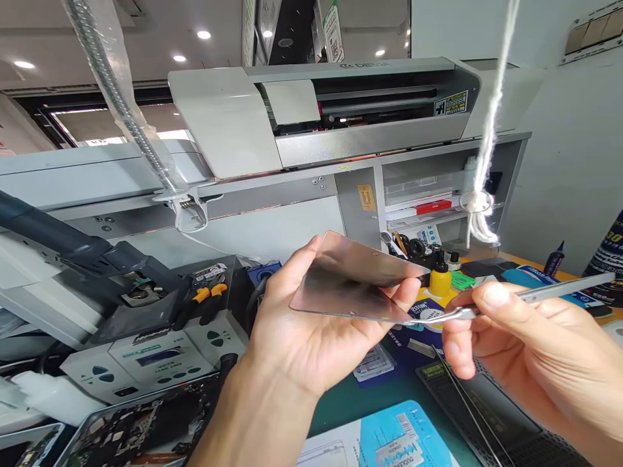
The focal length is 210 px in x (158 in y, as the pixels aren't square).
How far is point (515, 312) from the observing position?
10.1cm

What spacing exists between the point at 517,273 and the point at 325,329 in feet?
1.50

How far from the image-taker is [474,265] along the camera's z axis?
451 millimetres

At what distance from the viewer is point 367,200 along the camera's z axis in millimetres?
377

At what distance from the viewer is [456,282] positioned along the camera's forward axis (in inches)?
16.35

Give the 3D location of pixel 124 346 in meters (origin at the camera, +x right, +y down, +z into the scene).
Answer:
(-0.231, 0.187, 0.274)

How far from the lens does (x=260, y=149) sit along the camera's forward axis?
260 mm

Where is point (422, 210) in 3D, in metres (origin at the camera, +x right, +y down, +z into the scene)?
(0.208, -0.056, 0.376)

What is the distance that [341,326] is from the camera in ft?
0.52

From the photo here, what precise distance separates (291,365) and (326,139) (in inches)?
12.32

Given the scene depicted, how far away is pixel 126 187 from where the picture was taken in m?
0.28

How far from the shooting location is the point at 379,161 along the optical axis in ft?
1.01

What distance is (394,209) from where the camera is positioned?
38.0 centimetres

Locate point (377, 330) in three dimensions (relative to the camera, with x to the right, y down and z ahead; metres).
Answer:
(0.049, 0.095, 0.150)
